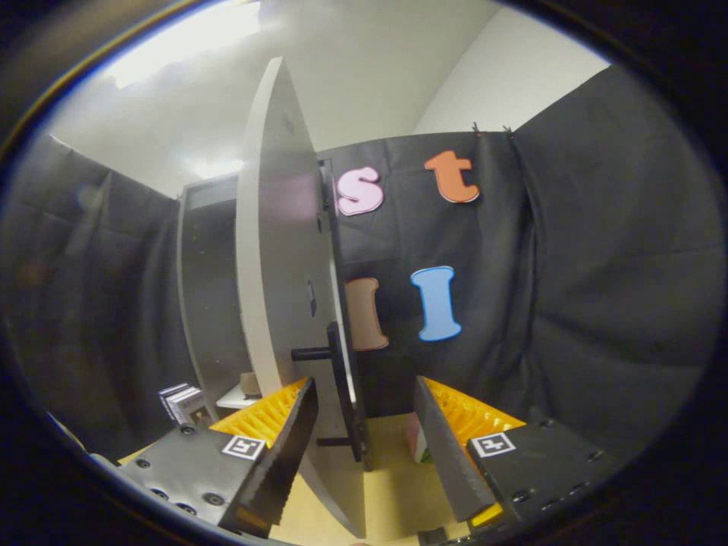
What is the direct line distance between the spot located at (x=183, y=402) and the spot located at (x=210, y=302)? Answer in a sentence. The distance is about 16.9 in.
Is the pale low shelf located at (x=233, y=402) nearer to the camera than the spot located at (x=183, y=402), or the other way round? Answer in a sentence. That's the pale low shelf.
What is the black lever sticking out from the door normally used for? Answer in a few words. Opening the door
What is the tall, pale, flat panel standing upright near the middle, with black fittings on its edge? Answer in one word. Door
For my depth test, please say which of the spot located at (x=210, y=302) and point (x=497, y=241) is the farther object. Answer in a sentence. Point (x=497, y=241) is deeper.
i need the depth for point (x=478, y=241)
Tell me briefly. 33.3 in, roughly.
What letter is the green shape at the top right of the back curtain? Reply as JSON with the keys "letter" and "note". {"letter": "t", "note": "The shape at the top right is orange, not green."}
